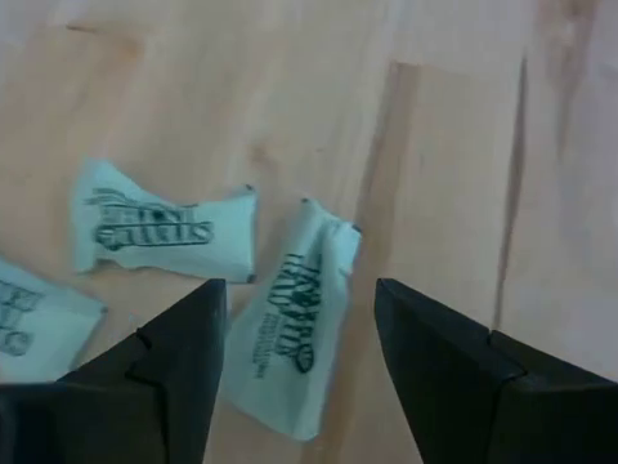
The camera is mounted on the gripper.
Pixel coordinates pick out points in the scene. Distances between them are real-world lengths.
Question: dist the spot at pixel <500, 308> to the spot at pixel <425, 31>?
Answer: about 9.8 centimetres

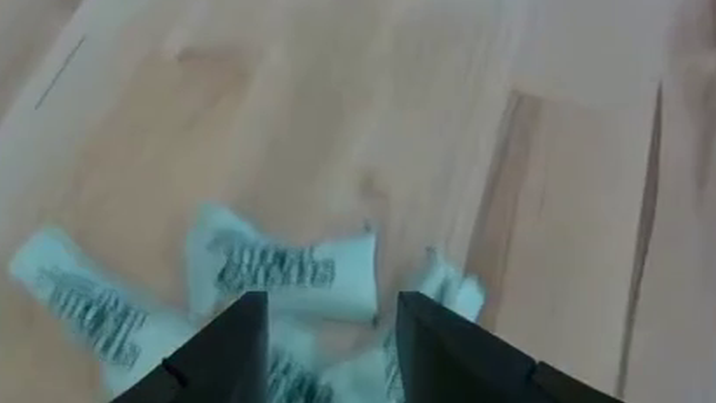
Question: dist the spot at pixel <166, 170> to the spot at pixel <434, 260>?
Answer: about 9.4 centimetres

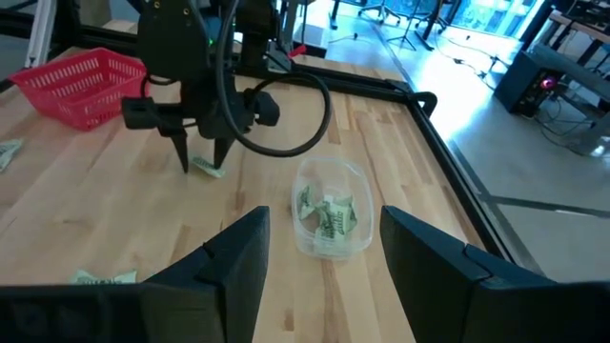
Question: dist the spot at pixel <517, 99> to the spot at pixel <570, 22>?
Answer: about 84.0 centimetres

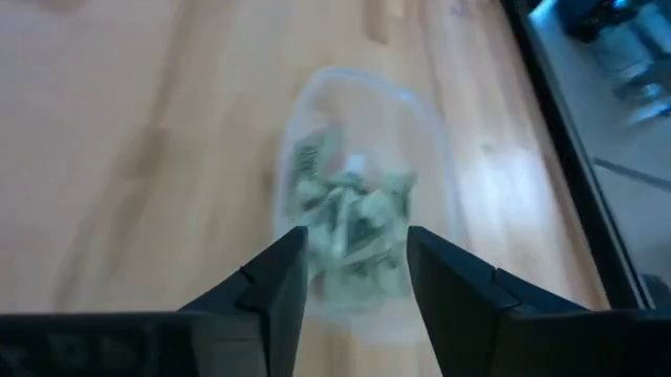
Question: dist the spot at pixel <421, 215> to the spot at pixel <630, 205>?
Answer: about 248.5 centimetres

